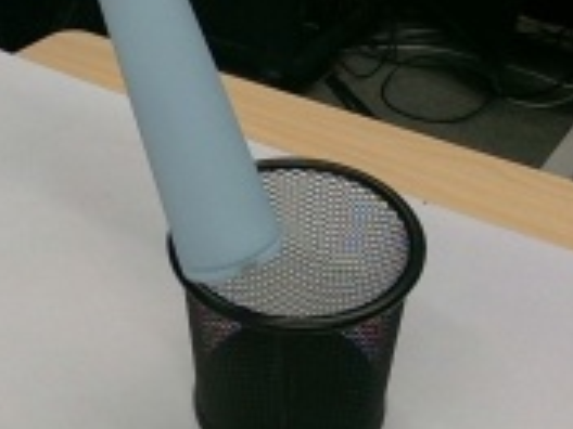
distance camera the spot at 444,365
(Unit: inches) Its depth is about 13.1 in.
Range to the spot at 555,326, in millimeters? It's roughly 355 mm from the lens.
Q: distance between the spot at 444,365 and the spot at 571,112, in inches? That's roughly 62.9 in.
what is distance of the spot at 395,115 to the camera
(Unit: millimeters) Roughly 1753 mm.
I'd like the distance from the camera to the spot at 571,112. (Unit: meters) That's 1.781 m.
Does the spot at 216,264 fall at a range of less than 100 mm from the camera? No
